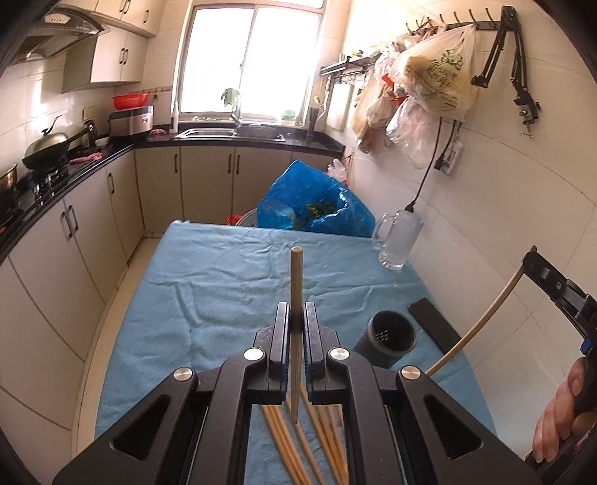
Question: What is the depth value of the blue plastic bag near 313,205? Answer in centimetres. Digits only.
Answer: 93.1

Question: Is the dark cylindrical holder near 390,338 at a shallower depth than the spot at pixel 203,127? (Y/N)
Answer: Y.

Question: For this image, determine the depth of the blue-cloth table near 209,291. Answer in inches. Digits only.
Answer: 16.7

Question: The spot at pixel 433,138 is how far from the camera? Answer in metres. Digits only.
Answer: 0.610

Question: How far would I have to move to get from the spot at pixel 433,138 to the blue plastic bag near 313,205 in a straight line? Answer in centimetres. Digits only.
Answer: 54.5

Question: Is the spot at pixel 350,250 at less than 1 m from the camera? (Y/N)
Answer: Y.

